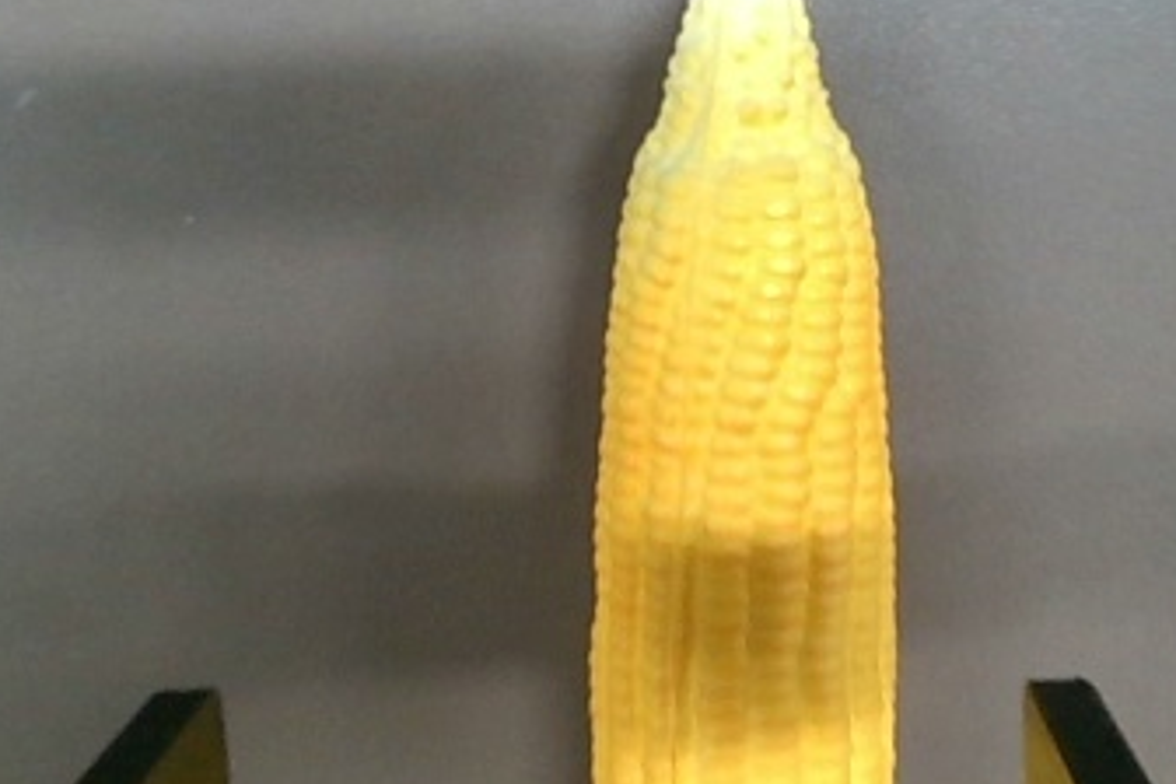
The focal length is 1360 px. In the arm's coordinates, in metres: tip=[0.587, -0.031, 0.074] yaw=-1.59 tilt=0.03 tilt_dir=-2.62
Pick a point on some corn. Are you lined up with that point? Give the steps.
Corn: pixel (747, 484)
Going straight down, the gripper lands at: (637, 611)
Error right in the image ~ 0.016 m
Error up in the image ~ 0.019 m
Image right, in the arm's axes = (cos(yaw), sin(yaw)) = (cos(-1.59), sin(-1.59)) = (-0.019, -1.000)
Image up, in the arm's axes = (-sin(yaw), cos(yaw)) = (1.000, -0.019)
Move = error right * image right + error up * image up = 0.016 * (-0.019, -1.000) + 0.019 * (1.000, -0.019) = (0.019, -0.016) m
New position = tip + move = (0.587, -0.031) + (0.019, -0.016) = (0.606, -0.047) m
Distance to move = sqrt(0.019**2 + (-0.016)**2) = 0.025 m
Lined up (within 0.02 m)? 0.025 >= 0.02, so no
